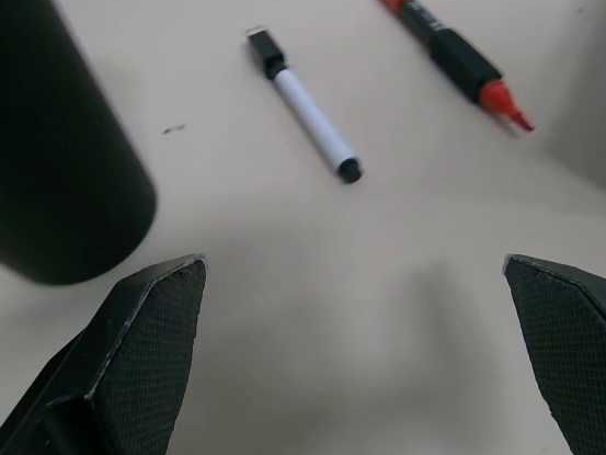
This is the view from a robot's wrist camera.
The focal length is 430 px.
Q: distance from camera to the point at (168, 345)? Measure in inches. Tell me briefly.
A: 3.1 inches or so.
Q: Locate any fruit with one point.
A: I can't find the fruit in this picture.
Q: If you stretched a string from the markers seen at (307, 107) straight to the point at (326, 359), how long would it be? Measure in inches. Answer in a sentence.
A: That's roughly 4.1 inches.
